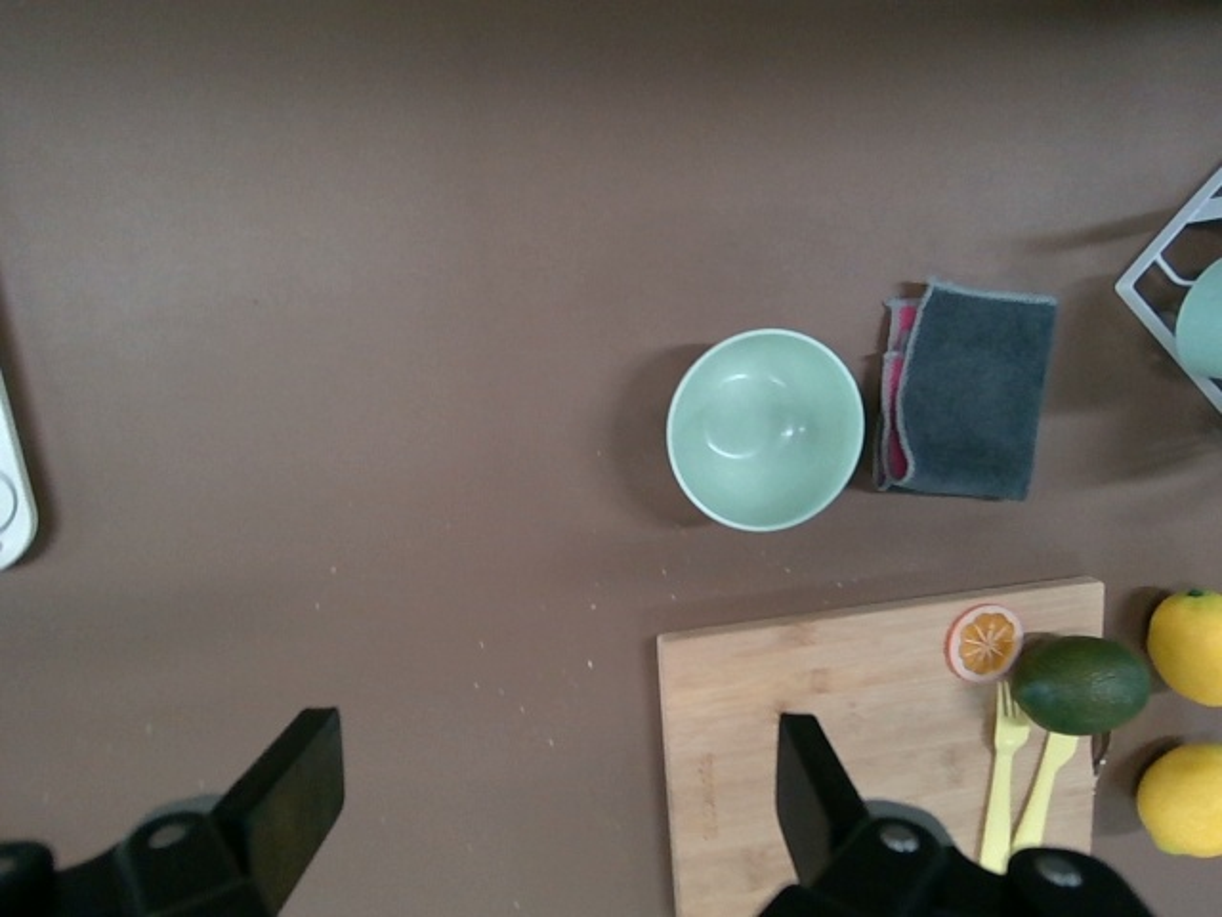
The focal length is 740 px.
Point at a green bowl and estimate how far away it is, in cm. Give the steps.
Pixel: (766, 425)
Edges: (694, 501), (837, 358)
Size in the image = sqrt((837 - 694)^2 + (501 - 358)^2) = 202 px
Physical size ≈ 11.9 cm
Distance from the camera = focal length * physical size / size in the image = 740 * 11.9 / 202 = 43.6 cm
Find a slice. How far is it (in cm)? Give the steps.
Pixel: (986, 635)
Edges: (965, 679), (1002, 605)
Size in the image = sqrt((1002 - 965)^2 + (679 - 605)^2) = 83 px
Physical size ≈ 5.9 cm
Distance from the camera = focal length * physical size / size in the image = 740 * 5.9 / 83 = 52.6 cm
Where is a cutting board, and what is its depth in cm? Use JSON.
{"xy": [909, 726], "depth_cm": 52.9}
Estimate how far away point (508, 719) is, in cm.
50.3
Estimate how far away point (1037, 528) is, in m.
0.531
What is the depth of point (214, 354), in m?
0.437
